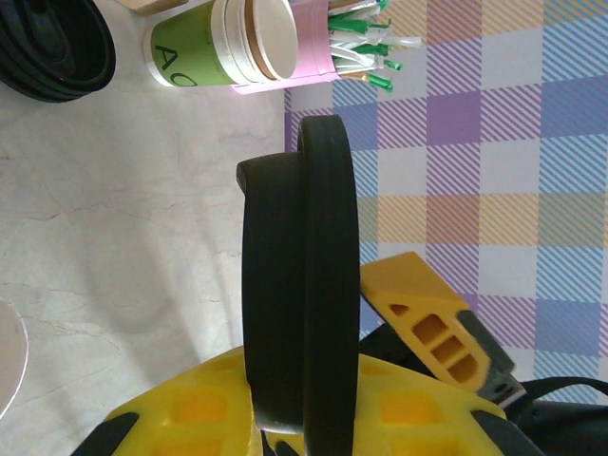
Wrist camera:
In three-dimensional space, how far apart are the spot at 581,420 and the spot at 193,346? Answer in a sentence.
Answer: The straight-line distance between the spot at 581,420 and the spot at 193,346 is 39.5 cm.
Work out how far the spot at 324,240 is from the camera's viewpoint. Answer in a sentence.
Answer: The spot at 324,240 sits 6.6 cm from the camera.
Find the distance between the spot at 532,89 and the camera. Answer in a sentence.
Answer: The depth of the spot at 532,89 is 60.0 cm.
Determine the distance from the spot at 324,240 to the spot at 39,119. Answer in a sentence.
Answer: Measured in 3D, the distance from the spot at 324,240 to the spot at 39,119 is 31.9 cm.
Guess how far the spot at 517,339 is from the lens. Answer in a sentence.
Answer: The spot at 517,339 sits 63.4 cm from the camera.
The spot at 39,119 and the spot at 300,49: which of them is farther from the lens? Answer in a sentence.
Answer: Ranking the spot at 39,119 and the spot at 300,49 by depth, the farther comes out as the spot at 300,49.
Which of the spot at 193,346 or the spot at 581,420 is the shorter distance from the camera? Answer in a sentence.
Answer: Depth-wise, of the spot at 193,346 and the spot at 581,420, the nearer is the spot at 581,420.
I'm wondering how far the spot at 300,49 is from the spot at 532,89. Answer in a sentence.
Answer: As the crow flies, the spot at 532,89 to the spot at 300,49 is 40.1 cm.
